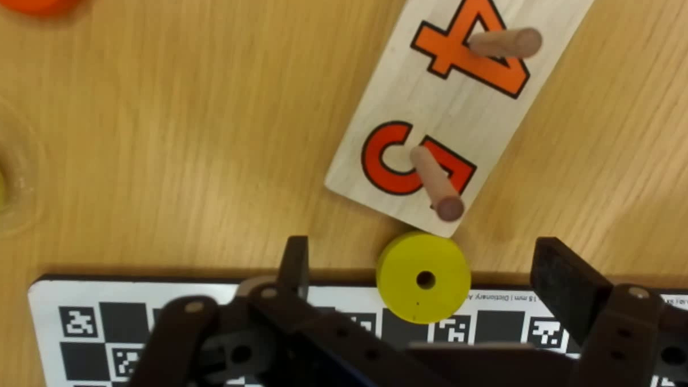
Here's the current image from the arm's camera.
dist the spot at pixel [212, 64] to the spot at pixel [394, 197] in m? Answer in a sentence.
Going straight from the spot at pixel [212, 64] to the spot at pixel [394, 197] covers 0.082 m.
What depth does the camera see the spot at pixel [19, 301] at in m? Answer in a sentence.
Looking through the camera, the spot at pixel [19, 301] is about 0.185 m away.
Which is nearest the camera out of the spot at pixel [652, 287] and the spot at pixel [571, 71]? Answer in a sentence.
Of the spot at pixel [652, 287] and the spot at pixel [571, 71], the shallower in depth is the spot at pixel [571, 71].
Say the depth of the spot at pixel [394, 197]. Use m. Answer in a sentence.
The distance from the camera to the spot at pixel [394, 197] comes out to 0.155 m.
